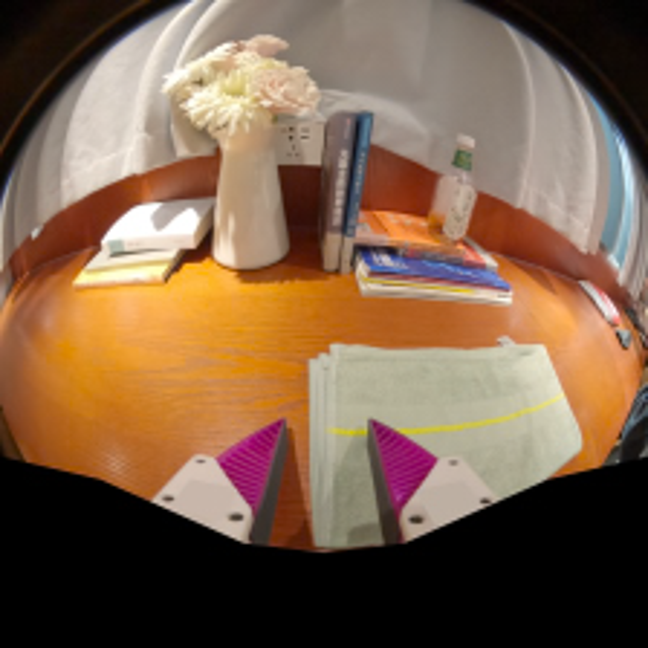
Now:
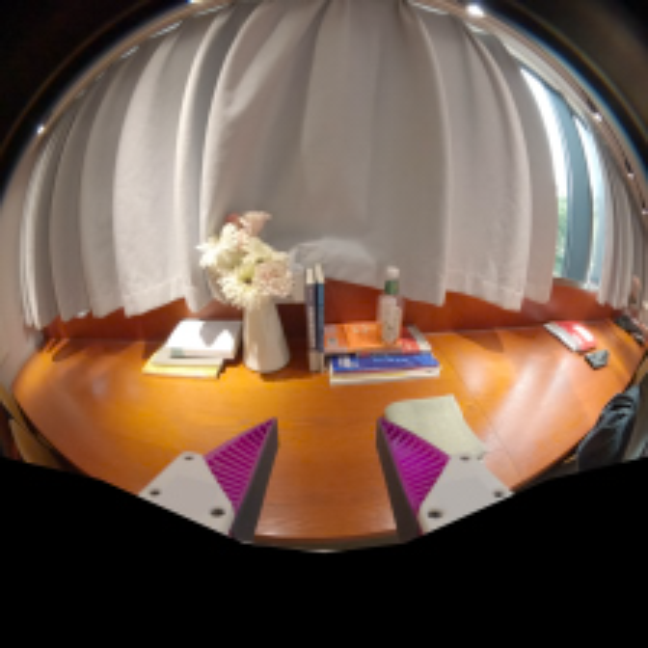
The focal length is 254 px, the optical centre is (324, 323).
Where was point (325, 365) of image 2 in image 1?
[351, 262]
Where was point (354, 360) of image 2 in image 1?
[397, 259]
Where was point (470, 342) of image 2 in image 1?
[523, 273]
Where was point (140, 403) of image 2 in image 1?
[60, 332]
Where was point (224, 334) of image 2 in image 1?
[186, 212]
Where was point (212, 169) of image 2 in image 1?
out of view
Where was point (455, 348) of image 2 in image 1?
[512, 275]
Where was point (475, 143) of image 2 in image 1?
out of view
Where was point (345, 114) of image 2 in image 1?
out of view
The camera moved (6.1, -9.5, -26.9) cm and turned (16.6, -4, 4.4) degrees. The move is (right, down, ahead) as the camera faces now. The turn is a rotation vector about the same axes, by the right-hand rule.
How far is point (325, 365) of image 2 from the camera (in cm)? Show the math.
Same point in image 1: (351, 262)
Lens distortion: small
Without the rotation = (351, 262) rotated by (-16.6, 4, -4.4) degrees = (366, 334)
Shift in x = 366 - 325 = 41 px
Pixels from centre = 366 - 324 = 42 px
Depth = (focal length * move right - pixels from centre * move ahead) / shift = (254 * 6.1 - 42 * (-26.9)) / 41 = (1549.4 - (-1129.8)) / 41 = 2679.2 / 41 = 65.3 cm
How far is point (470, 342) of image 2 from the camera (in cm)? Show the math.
Same point in image 1: (523, 273)
Lens distortion: too large to triangulate
Depth ≈ 74.9 cm
